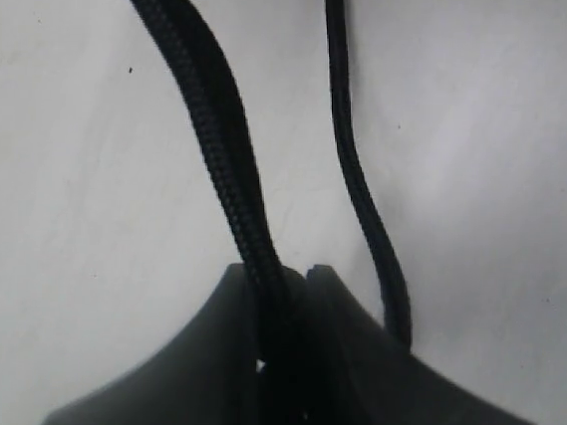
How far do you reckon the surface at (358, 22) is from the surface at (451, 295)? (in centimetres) Approximately 11.7 cm.
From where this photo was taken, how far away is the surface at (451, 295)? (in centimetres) Approximately 18.8 cm.
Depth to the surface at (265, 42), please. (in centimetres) Approximately 22.0 cm.
